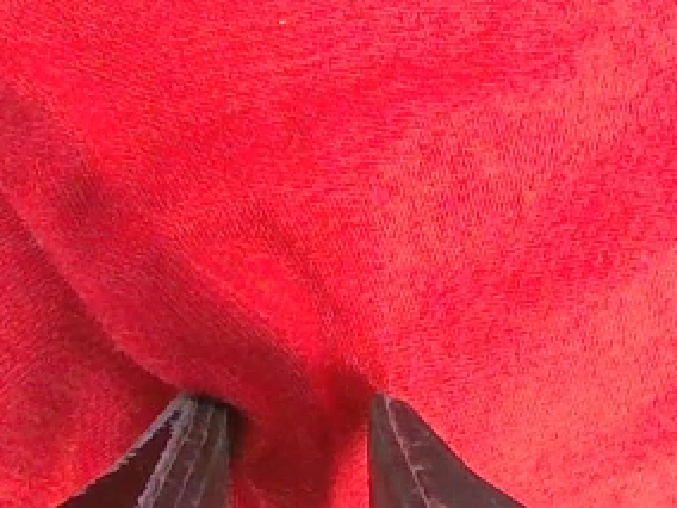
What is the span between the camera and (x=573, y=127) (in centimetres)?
14.7

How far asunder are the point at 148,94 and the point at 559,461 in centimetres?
10.0

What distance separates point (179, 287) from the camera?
5.59 inches

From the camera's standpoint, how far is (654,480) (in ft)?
0.586

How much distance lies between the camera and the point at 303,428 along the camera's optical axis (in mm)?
154

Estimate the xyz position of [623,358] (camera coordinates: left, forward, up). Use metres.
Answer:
(-0.050, 0.166, -0.019)

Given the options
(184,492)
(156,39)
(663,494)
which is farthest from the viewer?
(663,494)

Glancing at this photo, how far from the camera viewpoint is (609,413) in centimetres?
17.0

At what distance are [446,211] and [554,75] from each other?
2.6 cm

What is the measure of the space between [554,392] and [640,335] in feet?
0.059

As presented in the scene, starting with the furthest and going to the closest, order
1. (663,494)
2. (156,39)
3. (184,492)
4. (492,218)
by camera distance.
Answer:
(663,494), (492,218), (156,39), (184,492)

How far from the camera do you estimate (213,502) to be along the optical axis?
125 mm

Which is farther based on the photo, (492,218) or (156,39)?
(492,218)

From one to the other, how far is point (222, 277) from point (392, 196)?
29 mm

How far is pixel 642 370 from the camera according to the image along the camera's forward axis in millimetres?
168

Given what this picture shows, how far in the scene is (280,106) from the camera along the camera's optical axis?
13.6cm

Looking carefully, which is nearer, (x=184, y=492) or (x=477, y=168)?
(x=184, y=492)

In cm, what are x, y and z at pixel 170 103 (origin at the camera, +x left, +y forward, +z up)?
(2.4, 13.2, 2.1)

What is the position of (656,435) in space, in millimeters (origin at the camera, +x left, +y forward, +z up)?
(-59, 174, -34)

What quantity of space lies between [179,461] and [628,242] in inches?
3.38

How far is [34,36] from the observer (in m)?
0.125

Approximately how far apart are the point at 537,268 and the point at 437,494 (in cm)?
6.5
